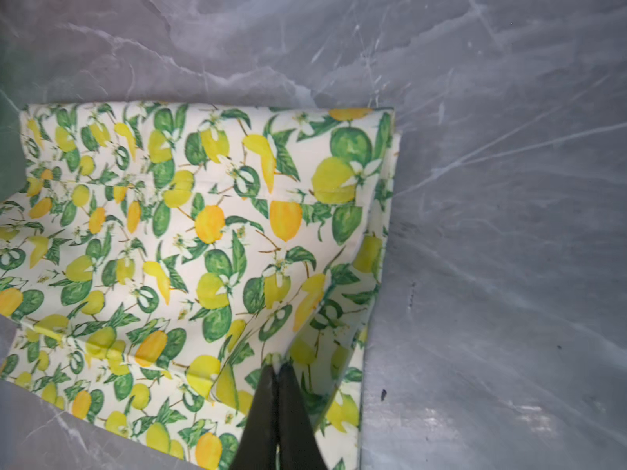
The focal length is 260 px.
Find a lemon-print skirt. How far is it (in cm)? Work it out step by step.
Pixel: (178, 258)
Edges: (153, 448), (164, 102)
Apparent size = √((164 - 153)² + (448 - 102)²) = 346 px
Actual size ≈ 23.9 cm
Distance from the camera = focal length · actual size / apparent size = 260 · 23.9 / 346 = 18.0 cm
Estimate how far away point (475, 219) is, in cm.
13.6
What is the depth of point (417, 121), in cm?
15.0
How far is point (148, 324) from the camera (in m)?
0.201
